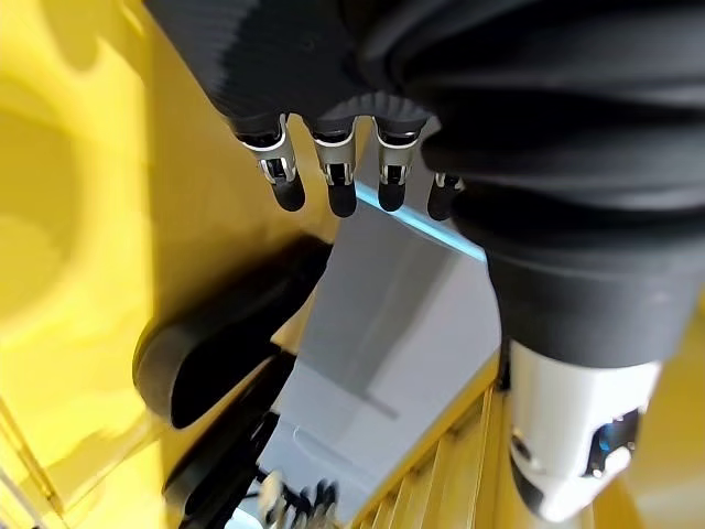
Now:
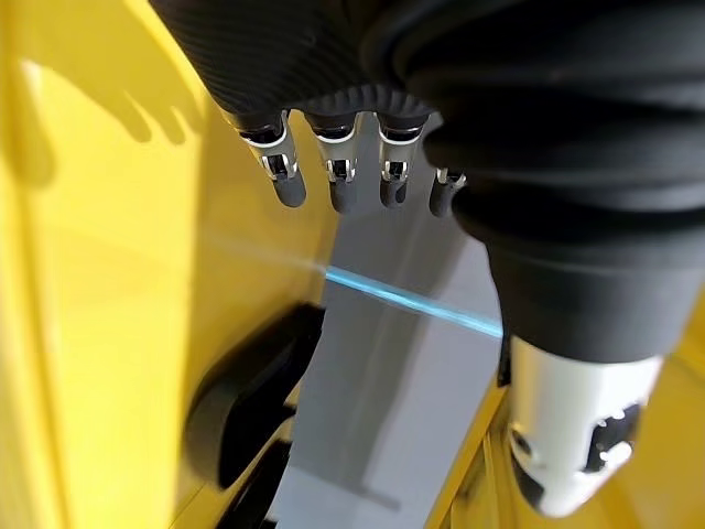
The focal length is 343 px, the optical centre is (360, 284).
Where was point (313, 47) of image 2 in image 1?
on the gripper
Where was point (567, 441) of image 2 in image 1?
on the gripper
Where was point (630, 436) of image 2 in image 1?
on the gripper
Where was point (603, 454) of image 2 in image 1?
on the gripper
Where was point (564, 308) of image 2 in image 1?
on the gripper
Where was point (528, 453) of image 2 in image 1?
on the gripper
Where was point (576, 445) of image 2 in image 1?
on the gripper
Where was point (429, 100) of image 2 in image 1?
on the gripper
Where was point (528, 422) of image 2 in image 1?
on the gripper
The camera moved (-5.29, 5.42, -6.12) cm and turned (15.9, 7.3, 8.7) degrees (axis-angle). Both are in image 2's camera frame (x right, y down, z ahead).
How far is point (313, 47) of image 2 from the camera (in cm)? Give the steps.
Same point in image 1: it moves with the camera, so can't triangulate
Estimated depth ≈ 7.3 cm
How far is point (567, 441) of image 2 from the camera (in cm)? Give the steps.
Same point in image 1: it moves with the camera, so can't triangulate
Estimated depth ≈ 6.8 cm
